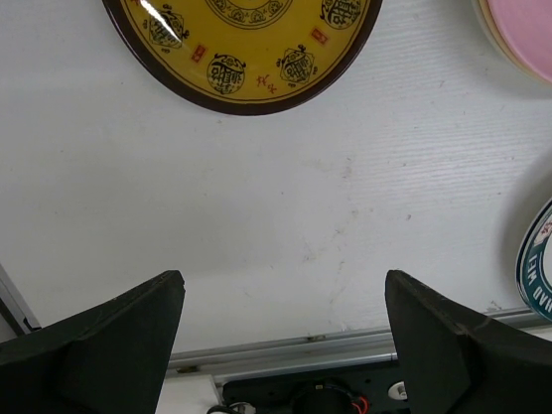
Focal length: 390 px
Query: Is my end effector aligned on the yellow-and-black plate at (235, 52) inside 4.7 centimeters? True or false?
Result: true
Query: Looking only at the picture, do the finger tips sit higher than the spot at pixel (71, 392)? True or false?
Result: True.
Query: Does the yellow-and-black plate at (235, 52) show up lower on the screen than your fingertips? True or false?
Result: False.
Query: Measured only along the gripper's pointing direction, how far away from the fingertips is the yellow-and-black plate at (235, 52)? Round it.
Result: 15 centimeters ahead.
